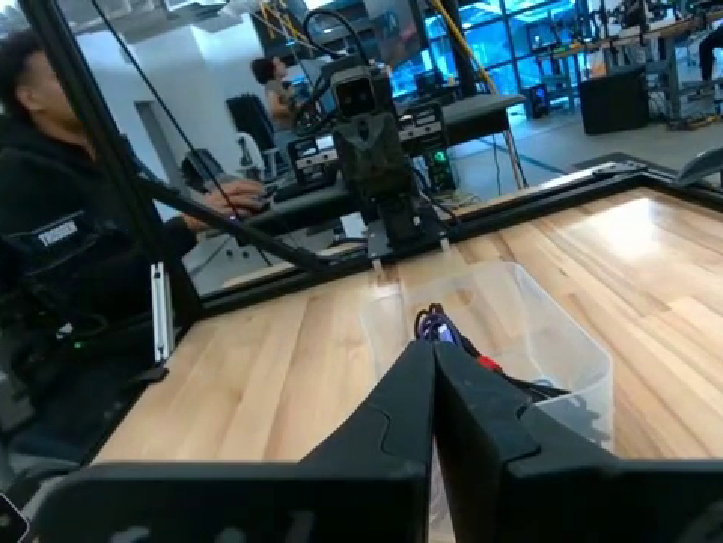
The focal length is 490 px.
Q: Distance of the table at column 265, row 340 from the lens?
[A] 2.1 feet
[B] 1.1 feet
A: [A] 2.1 feet
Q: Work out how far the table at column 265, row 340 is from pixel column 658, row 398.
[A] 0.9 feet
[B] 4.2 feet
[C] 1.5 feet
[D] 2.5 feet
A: [C] 1.5 feet
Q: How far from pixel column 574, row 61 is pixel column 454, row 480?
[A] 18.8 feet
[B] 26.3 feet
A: [A] 18.8 feet
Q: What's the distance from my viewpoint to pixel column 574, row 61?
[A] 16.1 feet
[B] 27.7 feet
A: [A] 16.1 feet
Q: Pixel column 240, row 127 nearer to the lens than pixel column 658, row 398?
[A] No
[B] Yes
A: [A] No
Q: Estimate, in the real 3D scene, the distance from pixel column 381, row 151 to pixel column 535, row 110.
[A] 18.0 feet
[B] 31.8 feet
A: [A] 18.0 feet
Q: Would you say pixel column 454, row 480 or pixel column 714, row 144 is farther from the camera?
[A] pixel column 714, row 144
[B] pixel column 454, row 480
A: [A] pixel column 714, row 144
